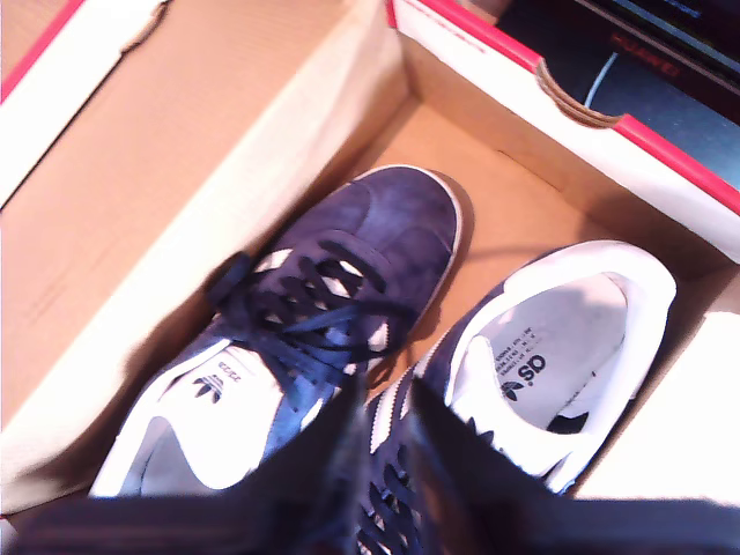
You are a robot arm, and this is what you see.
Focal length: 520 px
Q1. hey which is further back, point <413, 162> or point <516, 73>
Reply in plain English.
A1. Point <413, 162> is further.

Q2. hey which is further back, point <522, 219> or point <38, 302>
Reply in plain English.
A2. Point <522, 219> is further.

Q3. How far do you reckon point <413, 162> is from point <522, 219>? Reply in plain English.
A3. Roughly 7.5 centimetres in a straight line.

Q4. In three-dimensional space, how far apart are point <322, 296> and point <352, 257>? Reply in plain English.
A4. About 2.8 centimetres.

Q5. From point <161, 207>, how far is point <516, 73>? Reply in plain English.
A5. Close to 17.2 centimetres.

